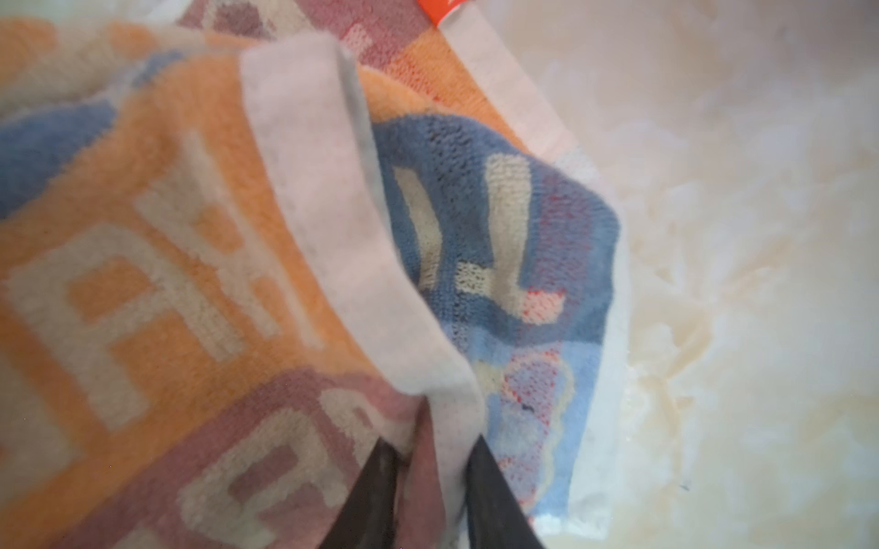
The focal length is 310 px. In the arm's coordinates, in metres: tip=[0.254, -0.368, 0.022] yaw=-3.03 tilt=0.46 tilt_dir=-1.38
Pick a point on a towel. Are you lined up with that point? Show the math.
Towel: at (199, 338)
Where the gripper would land: (426, 451)
Error right in the image: about -0.074 m
Error up in the image: about 0.031 m
Image right, in the arm's axes = (cos(yaw), sin(yaw)) = (cos(-3.03), sin(-3.03)) = (-0.994, -0.111)
Image up, in the arm's axes = (-sin(yaw), cos(yaw)) = (0.111, -0.994)
Move = error right * image right + error up * image up = -0.074 * (-0.994, -0.111) + 0.031 * (0.111, -0.994) = (0.077, -0.023) m
Goal = tip + move = (0.254, -0.368) + (0.077, -0.023) = (0.331, -0.391) m
Distance to move = sqrt(0.077^2 + (-0.023)^2) = 0.080 m
Lined up (within 0.02 m)? 0.080 >= 0.02, so no
